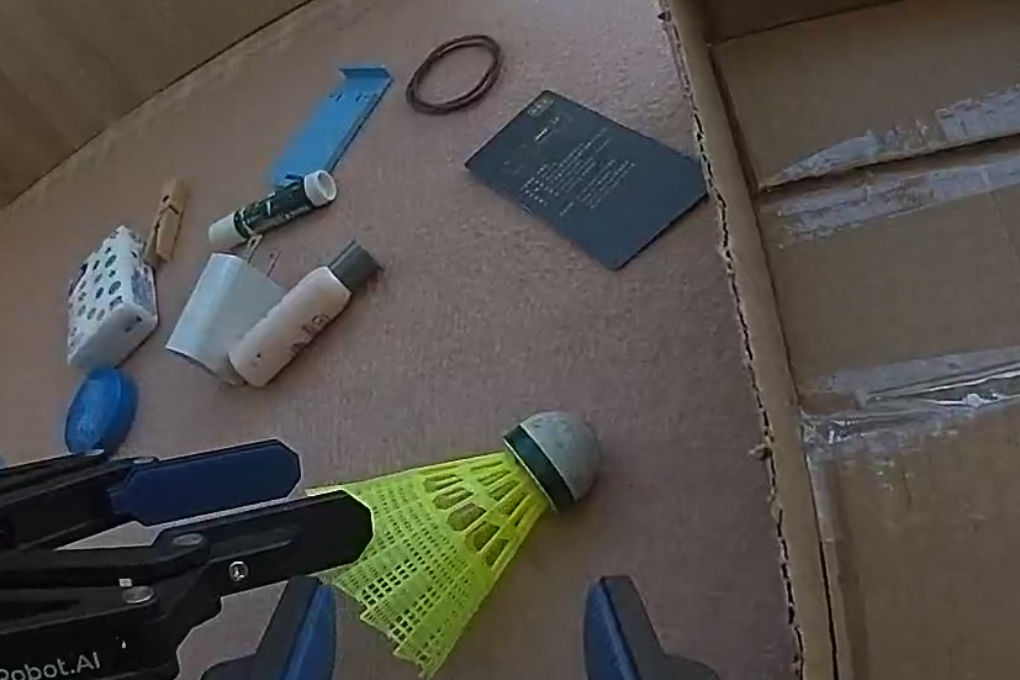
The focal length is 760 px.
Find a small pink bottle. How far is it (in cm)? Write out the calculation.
Pixel: (326, 288)
Endpoints: (239, 375), (365, 252)
Apparent size = sqrt((365 - 239)^2 + (375 - 252)^2) = 176 px
Physical size: about 7.1 cm
Distance from the camera = focal length * physical size / apparent size = 760 * 7.1 / 176 = 30.7 cm
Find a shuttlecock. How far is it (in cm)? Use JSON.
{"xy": [449, 527], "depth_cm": 20.7}
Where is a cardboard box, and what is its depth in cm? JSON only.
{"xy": [908, 37], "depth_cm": 21.7}
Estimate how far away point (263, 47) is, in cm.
47.0
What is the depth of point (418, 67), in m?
0.359
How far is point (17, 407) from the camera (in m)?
0.441
